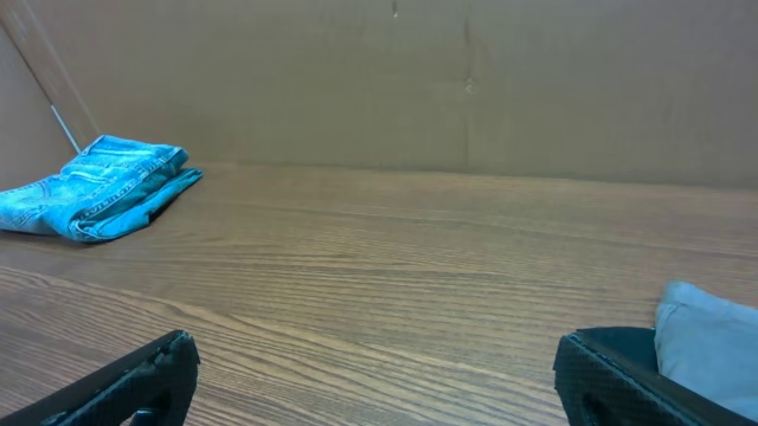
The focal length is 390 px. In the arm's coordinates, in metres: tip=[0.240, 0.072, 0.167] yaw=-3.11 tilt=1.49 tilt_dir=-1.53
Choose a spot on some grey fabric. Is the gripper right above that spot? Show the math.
Grey fabric: pixel (706, 326)
Going straight down, the gripper lands: below the image
Offset right in the image ≈ 0.225 m
Offset up in the image ≈ 0.133 m
Image right, in the arm's axes = (cos(yaw), sin(yaw)) = (cos(-3.11), sin(-3.11)) = (-1.000, -0.032)
Image up, in the arm's axes = (-sin(yaw), cos(yaw)) = (0.032, -1.000)
Move = offset right · image right + offset up · image up = 0.225 · (-1.000, -0.032) + 0.133 · (0.032, -1.000) = (-0.221, -0.140) m
Goal = tip + move = (0.240, 0.072) + (-0.221, -0.140) = (0.019, -0.068) m
Distance to move = √((-0.221)² + (-0.140)²) = 0.262 m
Lined up (within 0.02 m)? 0.262 ≥ 0.02, so no
